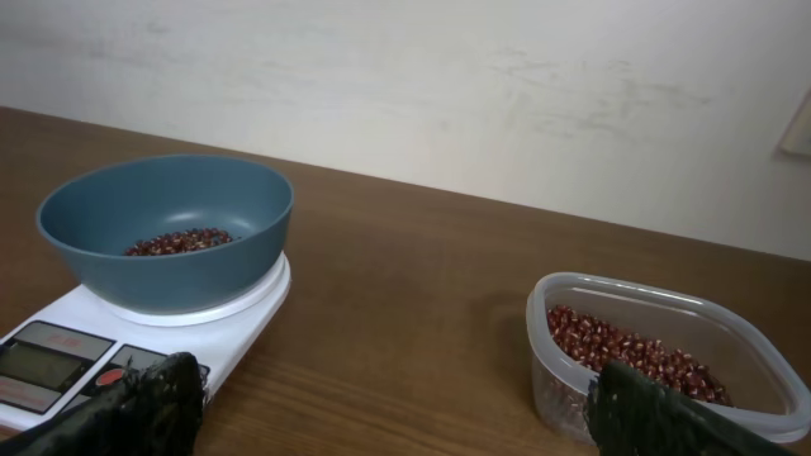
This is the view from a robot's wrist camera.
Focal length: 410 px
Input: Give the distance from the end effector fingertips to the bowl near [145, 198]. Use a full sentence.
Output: Right now, the bowl near [145, 198] is 13.9 in from the gripper tips.
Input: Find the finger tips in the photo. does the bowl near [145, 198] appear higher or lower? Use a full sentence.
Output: In the photo, the bowl near [145, 198] appears higher than the finger tips.
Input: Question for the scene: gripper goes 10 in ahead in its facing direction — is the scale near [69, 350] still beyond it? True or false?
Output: false
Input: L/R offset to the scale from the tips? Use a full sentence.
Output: Laterally, the scale lies away from the gripper tips by 8.9 in left.
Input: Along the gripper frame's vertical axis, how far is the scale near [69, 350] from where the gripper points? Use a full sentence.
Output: In the gripper's own frame, the vertical correction needed to align with the scale near [69, 350] is 4.7 in down.
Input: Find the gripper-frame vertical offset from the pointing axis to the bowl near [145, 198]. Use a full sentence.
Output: The up/down move of the end effector in its own frame that lines it up with the bowl near [145, 198] is 2.2 in down.
